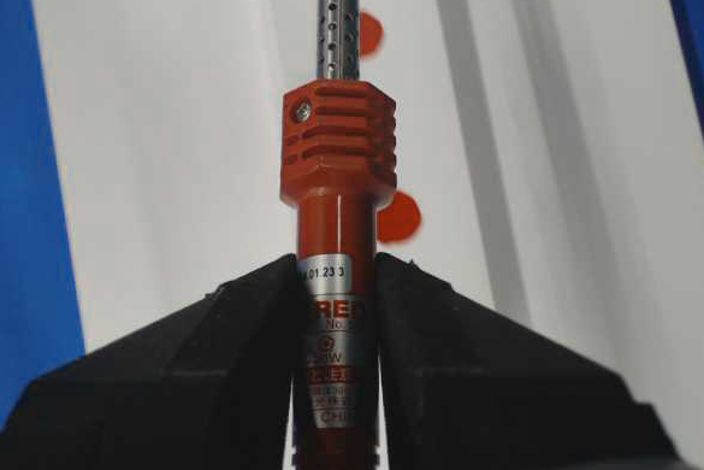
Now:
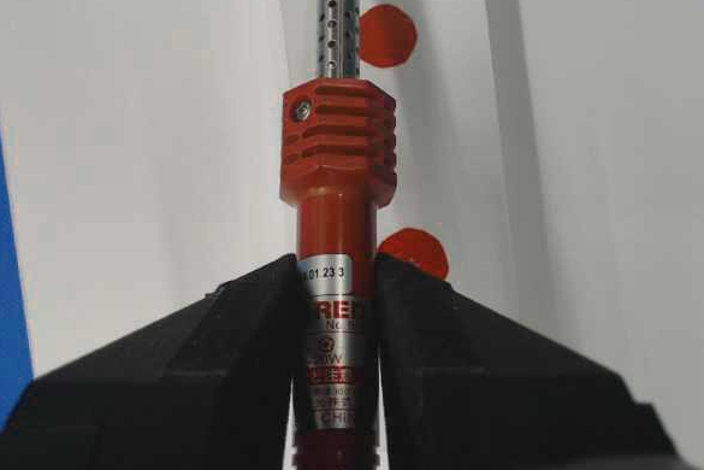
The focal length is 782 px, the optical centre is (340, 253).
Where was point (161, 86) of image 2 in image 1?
[182, 93]
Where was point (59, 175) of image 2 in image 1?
[101, 169]
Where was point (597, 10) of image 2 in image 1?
[537, 12]
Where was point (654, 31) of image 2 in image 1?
[586, 27]
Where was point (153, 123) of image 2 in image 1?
[176, 123]
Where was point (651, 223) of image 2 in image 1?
[596, 182]
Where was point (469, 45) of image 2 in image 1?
[430, 41]
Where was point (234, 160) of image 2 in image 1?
[243, 149]
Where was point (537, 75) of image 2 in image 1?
[491, 67]
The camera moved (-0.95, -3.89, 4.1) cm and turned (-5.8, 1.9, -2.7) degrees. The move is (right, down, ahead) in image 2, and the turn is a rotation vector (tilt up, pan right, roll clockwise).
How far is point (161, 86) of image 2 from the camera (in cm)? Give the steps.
Match in image 1: (182, 93)
Lens distortion: small
Without the rotation = (182, 93) rotated by (5.8, -1.9, 2.7) degrees = (160, -1)
Disparity in y = -1 − 86 = -87 px
Pixels from centre = -1 − 253 = -254 px
Depth = (focal length × move down − pixels from centre × move ahead) ÷ disparity = (782 × (-3.89) − (-254) × 4.1) ÷ (-87) = (-3041.98 − (-1041.4)) ÷ (-87) = -2000.58 ÷ (-87) = 23.0 cm
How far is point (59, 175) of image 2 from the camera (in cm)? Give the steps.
Match in image 1: (101, 169)
Lens distortion: small
Without the rotation = (101, 169) rotated by (5.8, -1.9, 2.7) degrees = (74, 74)
Disparity in y = 74 − 175 = -101 px
Pixels from centre = 74 − 253 = -179 px
Depth = (focal length × move down − pixels from centre × move ahead) ÷ disparity = (782 × (-3.89) − (-179) × 4.1) ÷ (-101) = (-3041.98 − (-733.9)) ÷ (-101) = -2308.08 ÷ (-101) = 22.9 cm
